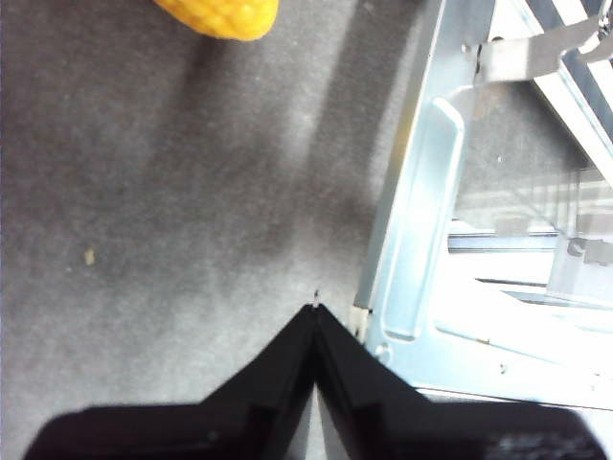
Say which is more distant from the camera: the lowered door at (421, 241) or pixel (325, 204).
pixel (325, 204)

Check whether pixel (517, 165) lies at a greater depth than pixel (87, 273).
yes

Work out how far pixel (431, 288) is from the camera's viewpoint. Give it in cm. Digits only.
13.8

